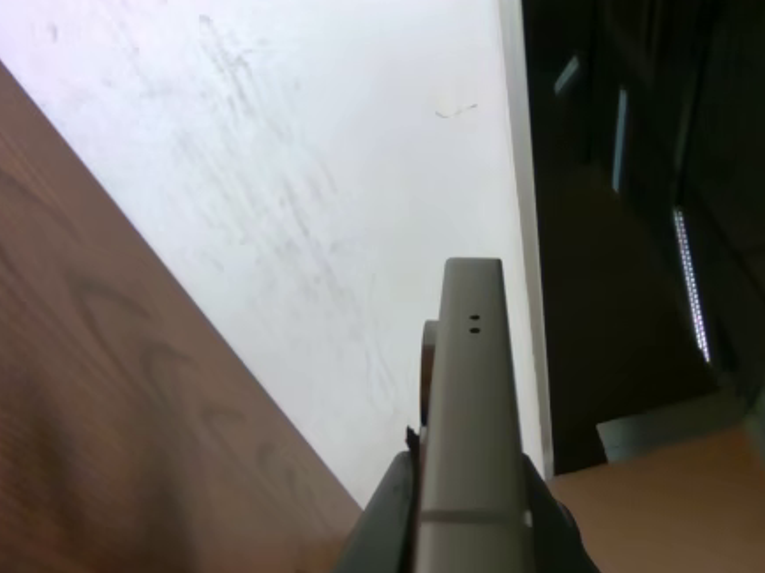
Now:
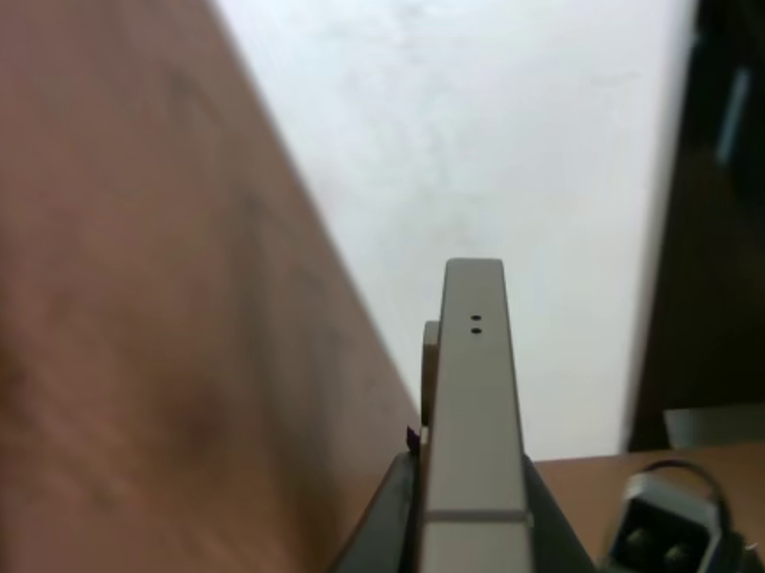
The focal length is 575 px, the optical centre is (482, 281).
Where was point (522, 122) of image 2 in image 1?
[375, 163]
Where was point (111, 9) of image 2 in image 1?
out of view
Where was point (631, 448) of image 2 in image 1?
[557, 472]
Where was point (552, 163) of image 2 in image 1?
[415, 200]
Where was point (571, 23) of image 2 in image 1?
[404, 60]
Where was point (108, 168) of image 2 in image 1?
out of view
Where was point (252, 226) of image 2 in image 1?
[83, 309]
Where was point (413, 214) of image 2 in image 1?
[281, 270]
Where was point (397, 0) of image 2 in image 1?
[215, 53]
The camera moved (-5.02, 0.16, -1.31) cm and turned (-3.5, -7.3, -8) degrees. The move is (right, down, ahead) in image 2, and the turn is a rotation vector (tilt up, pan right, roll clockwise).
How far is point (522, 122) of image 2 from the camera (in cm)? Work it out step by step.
Same point in image 1: (375, 163)
Lens distortion: small
With the camera's turn undone = (375, 163) rotated by (3.5, 7.3, 8) degrees = (468, 119)
Disparity in x = 468 - 522 = -54 px
Pixels from centre = 468 - 482 = -14 px
Depth = (focal length * move right - pixels from centre * move ahead) / disparity = (575 * (-5.02) - (-14) * (-1.31)) / (-54) = (-2886.5 - 18.34) / (-54) = -2904.84 / (-54) = 53.8 cm
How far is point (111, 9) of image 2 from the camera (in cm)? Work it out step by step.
Same point in image 1: out of view, so can't triangulate
Depth by eye ≈ 32.2 cm
